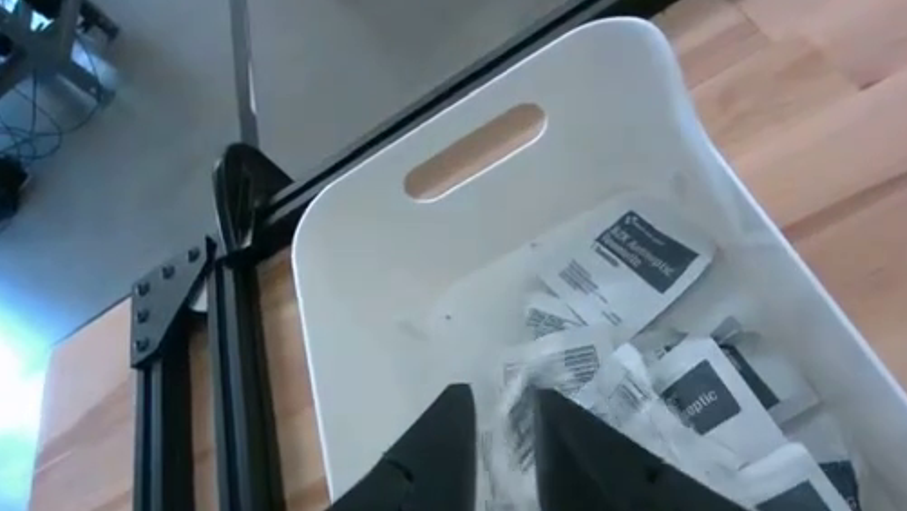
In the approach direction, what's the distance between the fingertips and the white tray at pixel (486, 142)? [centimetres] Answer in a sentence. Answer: The forward distance from the fingertips along the tool axis to the white tray at pixel (486, 142) is 12.8 cm.
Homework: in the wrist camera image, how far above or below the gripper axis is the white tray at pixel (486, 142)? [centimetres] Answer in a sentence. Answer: In the wrist camera image, the vertical offset of the white tray at pixel (486, 142) from the gripper's pointing line is 4.0 cm up.
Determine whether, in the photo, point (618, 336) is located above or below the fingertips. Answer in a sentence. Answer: Point (618, 336) appears above the fingertips in the photo.
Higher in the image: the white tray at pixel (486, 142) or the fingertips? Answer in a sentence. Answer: In the image, the white tray at pixel (486, 142) appears higher than the fingertips.
